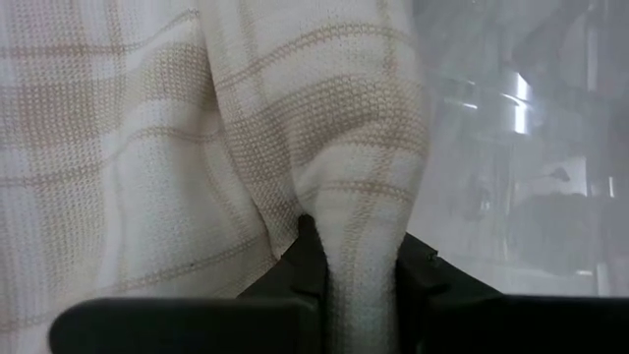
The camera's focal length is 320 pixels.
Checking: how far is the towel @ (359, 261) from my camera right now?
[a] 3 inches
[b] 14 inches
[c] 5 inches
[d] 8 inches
a

